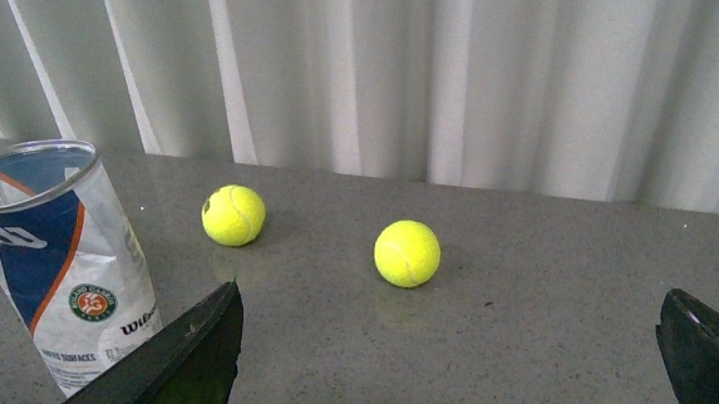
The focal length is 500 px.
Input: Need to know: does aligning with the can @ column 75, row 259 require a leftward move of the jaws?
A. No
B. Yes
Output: B.
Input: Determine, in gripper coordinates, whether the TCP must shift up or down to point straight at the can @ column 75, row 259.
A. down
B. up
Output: A.
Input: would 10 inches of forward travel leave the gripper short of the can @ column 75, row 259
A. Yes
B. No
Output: B.
